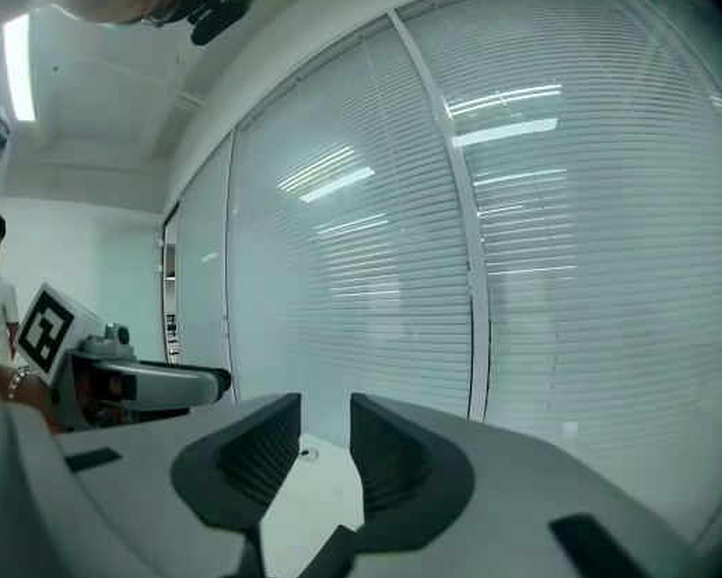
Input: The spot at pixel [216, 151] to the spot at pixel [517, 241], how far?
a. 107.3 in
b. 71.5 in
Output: b
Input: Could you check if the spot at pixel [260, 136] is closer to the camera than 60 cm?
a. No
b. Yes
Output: a
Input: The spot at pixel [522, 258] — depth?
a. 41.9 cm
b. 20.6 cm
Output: a
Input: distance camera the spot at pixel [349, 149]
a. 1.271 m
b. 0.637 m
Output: b
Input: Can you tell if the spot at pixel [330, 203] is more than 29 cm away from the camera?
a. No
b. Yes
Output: b
